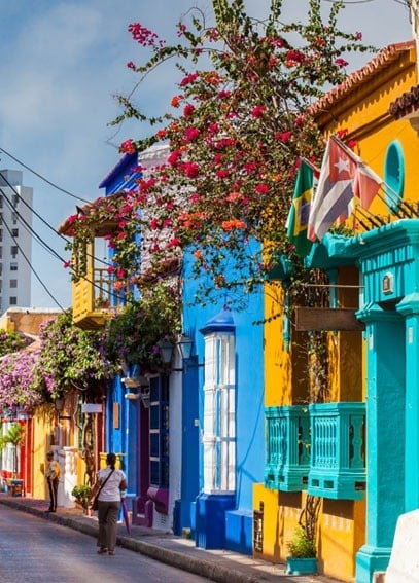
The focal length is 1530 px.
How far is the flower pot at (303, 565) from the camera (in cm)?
1821.9
